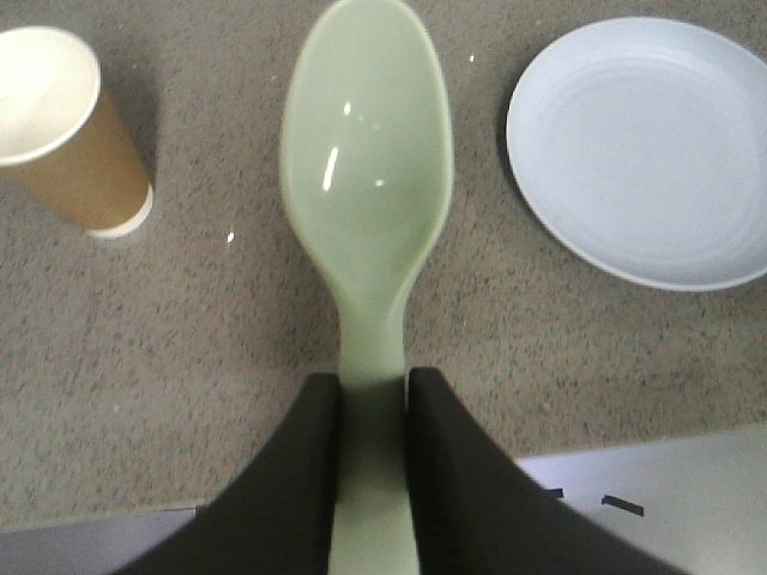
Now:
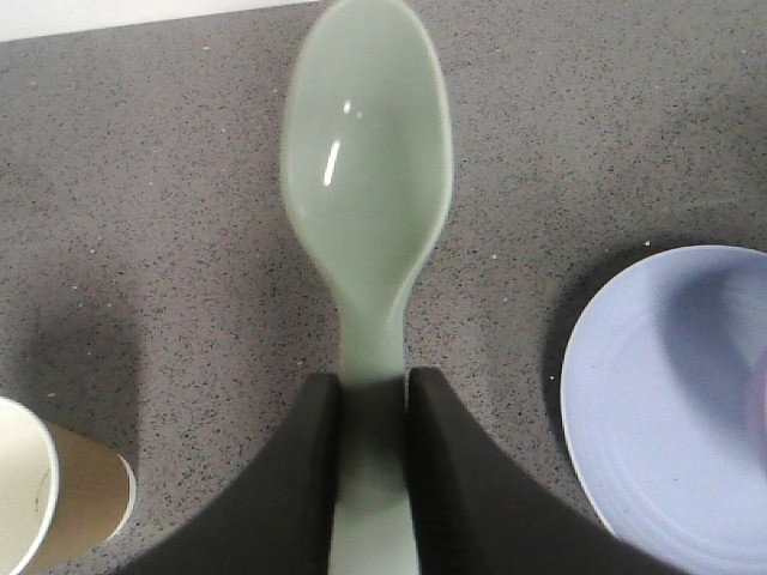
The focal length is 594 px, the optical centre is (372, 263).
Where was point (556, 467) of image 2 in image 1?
[502, 188]
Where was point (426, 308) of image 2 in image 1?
hidden
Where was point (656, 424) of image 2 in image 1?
[587, 155]
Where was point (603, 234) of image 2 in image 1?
[556, 23]
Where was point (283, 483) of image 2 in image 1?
on the gripper
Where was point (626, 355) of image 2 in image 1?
[566, 105]
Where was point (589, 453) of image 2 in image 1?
[528, 167]
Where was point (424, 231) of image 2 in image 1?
moved
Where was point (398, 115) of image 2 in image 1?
moved
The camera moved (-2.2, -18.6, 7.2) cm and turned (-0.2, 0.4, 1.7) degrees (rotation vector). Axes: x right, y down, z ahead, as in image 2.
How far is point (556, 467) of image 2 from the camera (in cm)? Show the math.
Same point in image 1: (502, 188)
Lens distortion: small
With the camera's turn undone = (502, 188) rotated by (0.2, -0.4, -1.7) degrees = (495, 182)
Disparity in y = 182 - 467 = -285 px
Pixels from centre = 182 - 263 = -81 px
Depth = (focal length * move down - pixels from centre * move ahead) / disparity = (594 * (-18.6) - (-81) * 7.2) / (-285) = (-11048.4 - (-583.2)) / (-285) = -10465.2 / (-285) = 36.7 cm
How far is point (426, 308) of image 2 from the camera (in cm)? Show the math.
Same point in image 1: hidden, so can't triangulate
Estimated depth ≈ 41.2 cm
